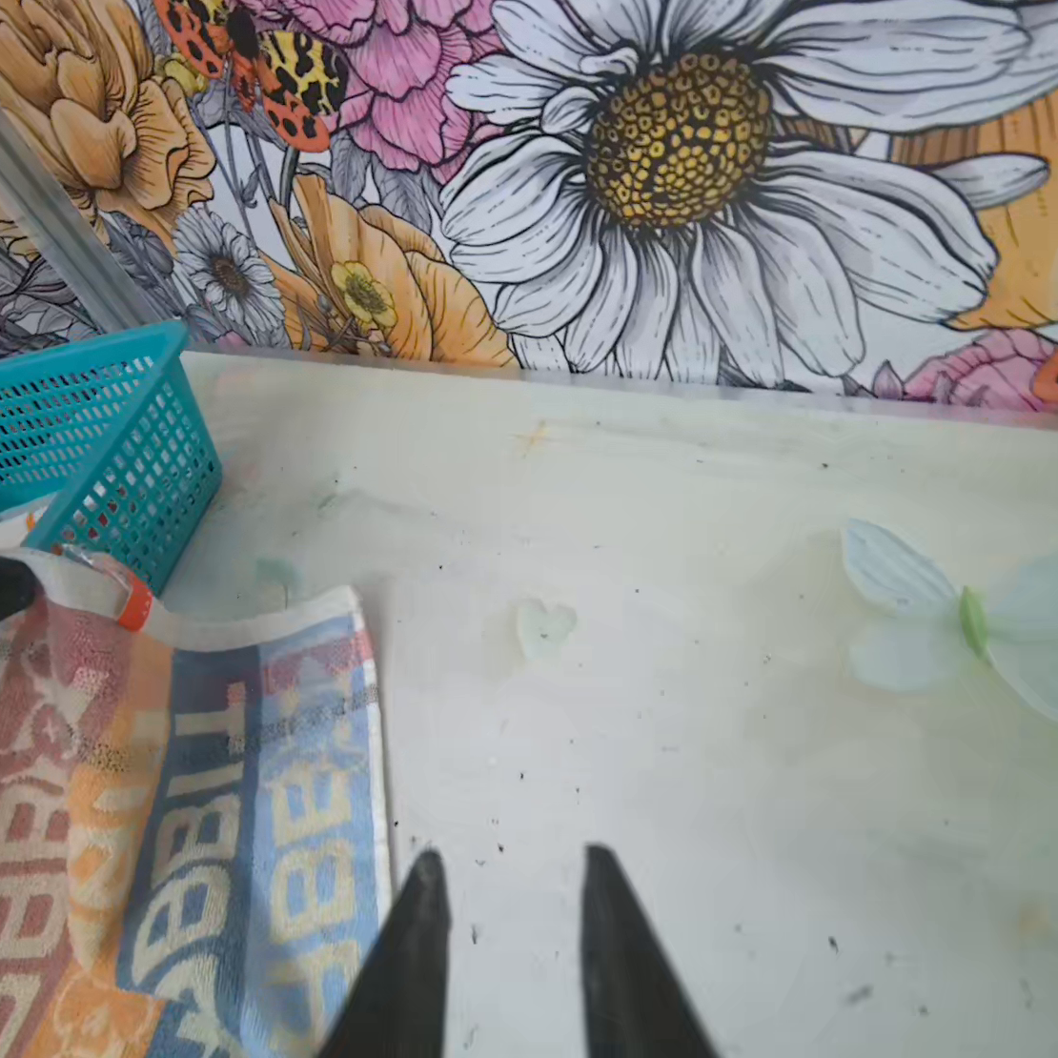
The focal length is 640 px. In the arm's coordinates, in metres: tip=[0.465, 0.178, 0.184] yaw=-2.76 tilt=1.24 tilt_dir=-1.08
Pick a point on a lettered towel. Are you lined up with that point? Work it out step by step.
Lettered towel: pixel (152, 888)
Spot straight below the gripper: (662, 1037)
Error right in the picture ≈ -0.229 m
Error up in the picture ≈ 0.062 m
Picture right, in the arm's axes = (cos(yaw), sin(yaw)) = (cos(-2.76), sin(-2.76)) = (-0.928, -0.372)
Picture up, in the arm's axes = (-sin(yaw), cos(yaw)) = (0.372, -0.928)
Move = error right · picture right + error up · picture up = -0.229 · (-0.928, -0.372) + 0.062 · (0.372, -0.928) = (0.236, 0.028) m
New position = tip + move = (0.465, 0.178) + (0.236, 0.028) = (0.701, 0.206) m
Distance to move = √(0.236² + 0.028²) = 0.238 m
Lined up (within 0.02 m)? 0.238 ≥ 0.02, so no
